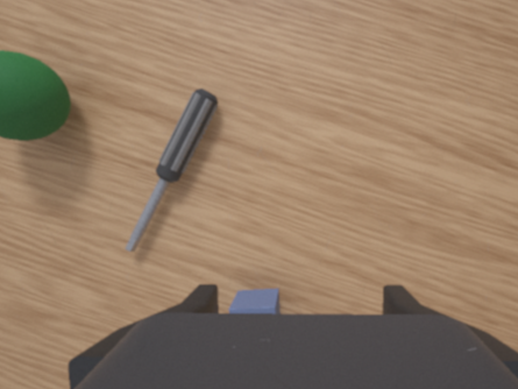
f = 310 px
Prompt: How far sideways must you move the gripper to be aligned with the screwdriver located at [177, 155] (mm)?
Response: It's 85 millimeters left.

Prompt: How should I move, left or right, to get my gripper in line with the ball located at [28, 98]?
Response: Looks like left.

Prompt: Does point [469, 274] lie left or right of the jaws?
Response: Right!

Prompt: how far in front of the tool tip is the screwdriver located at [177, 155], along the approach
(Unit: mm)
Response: Approx. 79 millimeters.

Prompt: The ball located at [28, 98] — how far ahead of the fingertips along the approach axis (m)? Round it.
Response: 0.05 meters.

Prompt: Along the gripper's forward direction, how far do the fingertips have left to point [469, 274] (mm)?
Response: About 92 millimeters along the axis.

